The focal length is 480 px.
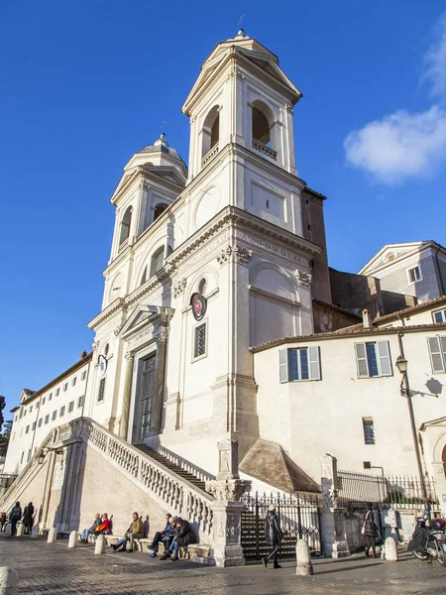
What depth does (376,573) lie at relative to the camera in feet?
28.6

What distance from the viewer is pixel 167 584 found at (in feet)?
24.5

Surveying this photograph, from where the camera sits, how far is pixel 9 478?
41.5 metres

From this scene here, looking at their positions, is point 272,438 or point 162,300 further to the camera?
point 162,300

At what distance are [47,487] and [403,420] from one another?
54.0 ft

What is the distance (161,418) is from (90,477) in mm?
4190

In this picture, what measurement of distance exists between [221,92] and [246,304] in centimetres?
1294

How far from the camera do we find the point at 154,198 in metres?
33.8

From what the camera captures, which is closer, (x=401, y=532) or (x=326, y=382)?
(x=401, y=532)

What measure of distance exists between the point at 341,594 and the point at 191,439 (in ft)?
41.5

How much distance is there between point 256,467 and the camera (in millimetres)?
15734

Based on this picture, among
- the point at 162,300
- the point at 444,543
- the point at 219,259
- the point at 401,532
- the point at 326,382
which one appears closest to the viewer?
the point at 444,543

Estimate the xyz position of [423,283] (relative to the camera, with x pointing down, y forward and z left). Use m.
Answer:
(-0.87, 28.98, -12.13)

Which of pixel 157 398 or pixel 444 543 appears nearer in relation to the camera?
pixel 444 543

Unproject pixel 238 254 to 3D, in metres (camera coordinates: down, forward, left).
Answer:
(-1.82, 20.20, -0.65)

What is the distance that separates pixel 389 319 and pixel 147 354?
40.1 ft

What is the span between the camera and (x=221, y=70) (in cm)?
2589

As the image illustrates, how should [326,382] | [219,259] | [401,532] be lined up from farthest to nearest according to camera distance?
[219,259], [326,382], [401,532]

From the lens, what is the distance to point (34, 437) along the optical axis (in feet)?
151

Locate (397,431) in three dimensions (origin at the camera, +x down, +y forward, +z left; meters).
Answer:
(4.37, 15.60, -5.69)

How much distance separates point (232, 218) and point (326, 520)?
12.6m

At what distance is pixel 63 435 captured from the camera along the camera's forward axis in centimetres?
2286

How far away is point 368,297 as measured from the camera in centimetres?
2778
